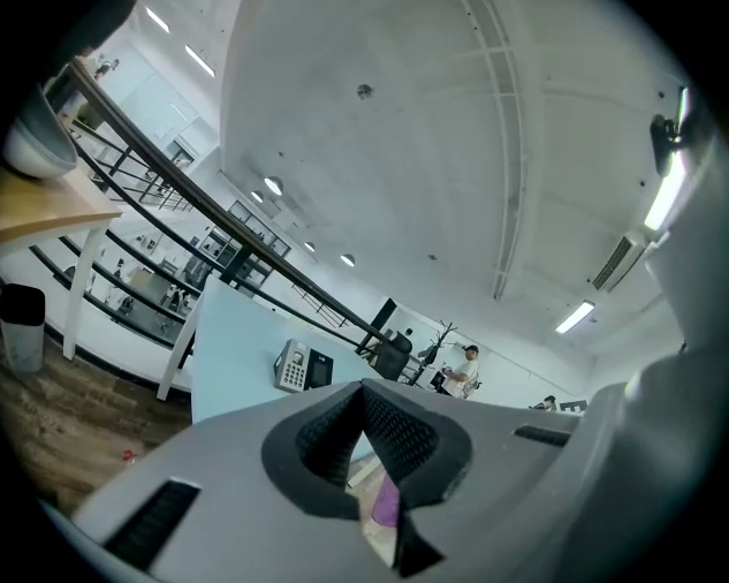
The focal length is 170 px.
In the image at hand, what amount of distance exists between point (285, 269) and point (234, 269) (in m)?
0.28

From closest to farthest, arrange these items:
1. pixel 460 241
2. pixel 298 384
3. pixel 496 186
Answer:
pixel 298 384 → pixel 496 186 → pixel 460 241

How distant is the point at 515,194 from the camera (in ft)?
6.05

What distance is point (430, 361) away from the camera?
2.34 m

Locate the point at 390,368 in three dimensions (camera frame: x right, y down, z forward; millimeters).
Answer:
(299, 870, 1865)

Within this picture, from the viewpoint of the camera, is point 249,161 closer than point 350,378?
No

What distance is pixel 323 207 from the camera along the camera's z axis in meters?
5.12

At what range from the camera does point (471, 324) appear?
4.18m

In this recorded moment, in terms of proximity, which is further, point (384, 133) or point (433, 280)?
point (433, 280)

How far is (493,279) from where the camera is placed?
3.71 meters

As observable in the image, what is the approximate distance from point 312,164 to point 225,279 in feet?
13.81

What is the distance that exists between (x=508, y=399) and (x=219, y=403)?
547.8 cm

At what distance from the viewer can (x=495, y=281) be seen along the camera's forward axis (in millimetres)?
3550

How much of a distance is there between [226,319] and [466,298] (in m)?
5.08

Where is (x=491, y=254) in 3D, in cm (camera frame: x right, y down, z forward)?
(269.0, -79.5, 317.6)

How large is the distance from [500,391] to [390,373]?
3859mm

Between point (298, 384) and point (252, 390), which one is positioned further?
point (298, 384)

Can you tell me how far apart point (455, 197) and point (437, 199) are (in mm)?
371

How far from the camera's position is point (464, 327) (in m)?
4.26

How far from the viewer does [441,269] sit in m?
4.77

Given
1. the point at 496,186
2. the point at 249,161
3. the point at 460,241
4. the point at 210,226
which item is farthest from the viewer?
the point at 210,226

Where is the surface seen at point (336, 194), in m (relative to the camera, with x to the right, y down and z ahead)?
(-0.747, -2.632, 4.302)

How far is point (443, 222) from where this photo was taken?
332.7 centimetres
